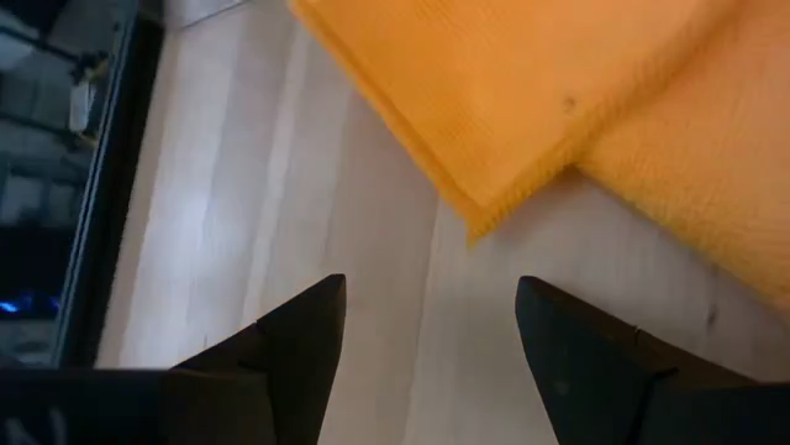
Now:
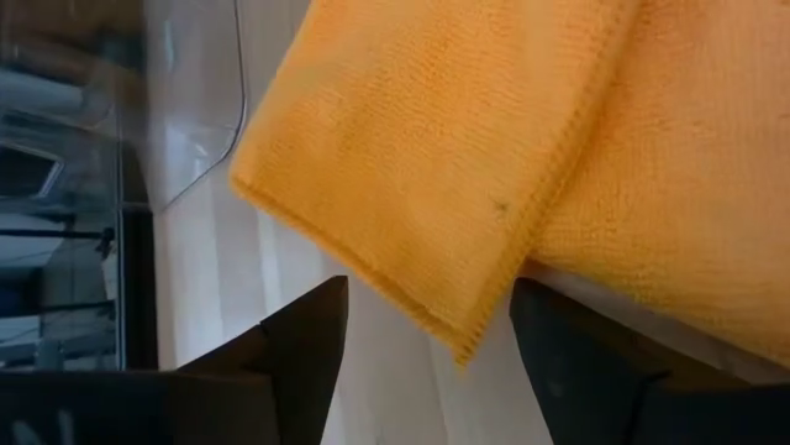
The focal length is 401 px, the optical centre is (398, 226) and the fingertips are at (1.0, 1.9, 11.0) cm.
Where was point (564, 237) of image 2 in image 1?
[618, 153]
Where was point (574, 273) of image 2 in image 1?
[608, 189]
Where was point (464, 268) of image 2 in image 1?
[507, 153]
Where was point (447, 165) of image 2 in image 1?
[530, 45]
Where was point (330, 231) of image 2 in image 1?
[379, 80]
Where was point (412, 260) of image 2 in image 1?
[455, 135]
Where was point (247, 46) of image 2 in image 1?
out of view
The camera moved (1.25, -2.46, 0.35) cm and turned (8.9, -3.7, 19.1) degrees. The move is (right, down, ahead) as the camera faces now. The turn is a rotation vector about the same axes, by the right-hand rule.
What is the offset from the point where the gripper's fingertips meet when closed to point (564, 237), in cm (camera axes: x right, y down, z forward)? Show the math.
In image 1: (618, 153)
Lens distortion: small
Without the rotation = (618, 153) rotated by (-8.9, 3.7, -19.1) degrees = (619, 141)
Parallax in y = 141 − 237 = -96 px
Pixels from centre = 141 − 226 = -85 px
Depth = (focal length × move down − pixels from centre × move ahead) / parallax = (401 × (-2.46) − (-85) × 0.35) / (-96) = (-986.46 − (-29.75)) / (-96) = -956.71 / (-96) = 10.0 cm
Right of the camera = (x − centre x) × depth / focal length = (564 − 398) × 10.0 / 401 = 4.1 cm
Down from the camera = (y − centre y) × depth / focal length = (237 − 226) × 10.0 / 401 = 0.3 cm
From the fingertips = (right, down, depth) − fingertips = (4.1, 0.3, 10.0) − (1.0, 1.9, 11.0) = (3.1, -1.6, -1.0) cm
Between the fingers? no
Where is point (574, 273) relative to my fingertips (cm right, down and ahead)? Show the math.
In image 1: (608, 189)
Lens distortion: small
Without the rotation = (608, 189) rotated by (-8.9, 3.7, -19.1) degrees = (624, 178)
Parallax in y = 178 − 273 = -95 px
Pixels from centre = 178 − 226 = -48 px
Depth = (focal length × move down − pixels from centre × move ahead) / parallax = (401 × (-2.46) − (-48) × 0.35) / (-95) = (-986.46 − (-16.8)) / (-95) = -969.66 / (-95) = 10.2 cm
Right of the camera = (x − centre x) × depth / focal length = (574 − 398) × 10.2 / 401 = 4.5 cm
Down from the camera = (y − centre y) × depth / focal length = (273 − 226) × 10.2 / 401 = 1.2 cm
From the fingertips = (right, down, depth) − fingertips = (4.5, 1.2, 10.2) − (1.0, 1.9, 11.0) = (3.5, -0.7, -0.8) cm
Between the fingers? maybe
